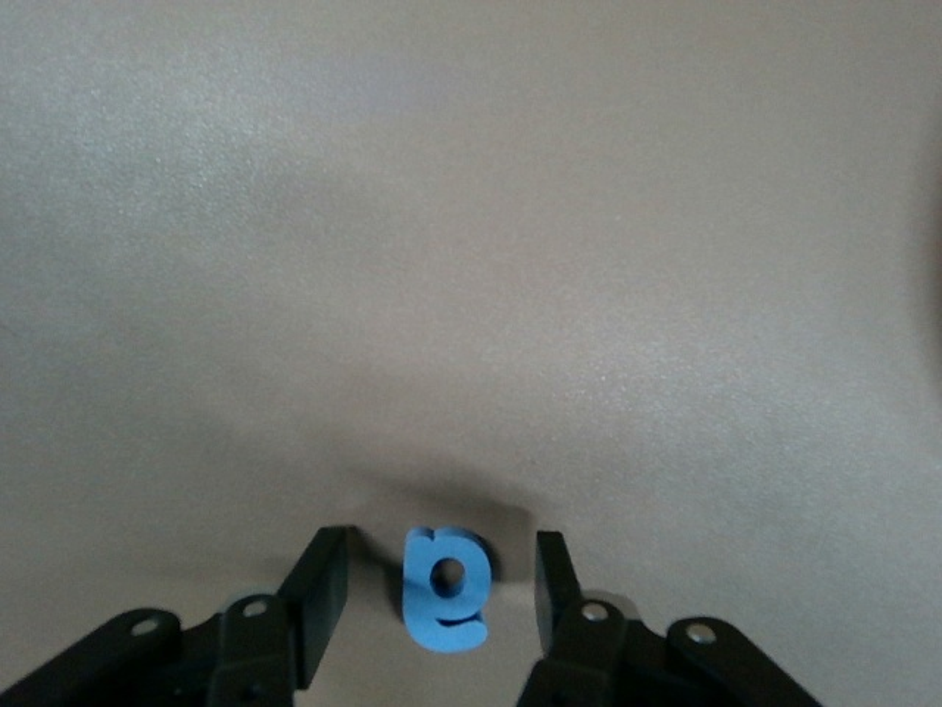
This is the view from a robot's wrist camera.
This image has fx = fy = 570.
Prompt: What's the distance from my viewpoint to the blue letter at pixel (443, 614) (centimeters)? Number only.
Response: 15.5

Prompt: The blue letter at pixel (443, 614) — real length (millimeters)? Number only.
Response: 34

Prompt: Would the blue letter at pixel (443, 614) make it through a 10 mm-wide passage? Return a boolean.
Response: False

